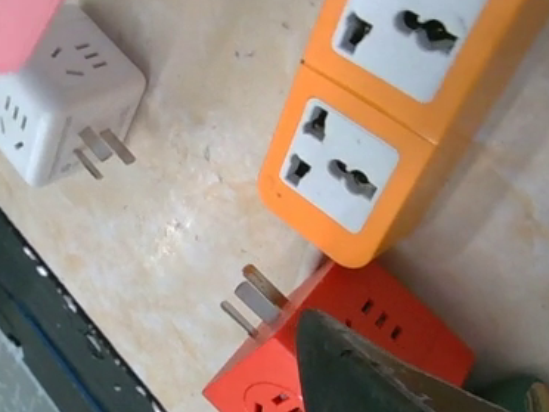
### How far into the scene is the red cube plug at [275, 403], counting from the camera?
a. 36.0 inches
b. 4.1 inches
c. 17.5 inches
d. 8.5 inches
d. 8.5 inches

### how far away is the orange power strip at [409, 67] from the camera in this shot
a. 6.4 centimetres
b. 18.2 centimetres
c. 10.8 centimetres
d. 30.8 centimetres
b. 18.2 centimetres

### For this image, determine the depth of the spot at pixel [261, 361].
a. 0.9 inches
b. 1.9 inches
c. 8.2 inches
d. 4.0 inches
c. 8.2 inches

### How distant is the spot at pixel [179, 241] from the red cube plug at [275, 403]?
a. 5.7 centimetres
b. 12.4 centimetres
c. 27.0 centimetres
b. 12.4 centimetres

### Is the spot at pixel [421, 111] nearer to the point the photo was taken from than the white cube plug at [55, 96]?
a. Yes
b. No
a. Yes

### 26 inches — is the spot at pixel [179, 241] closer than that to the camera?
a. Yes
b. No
a. Yes

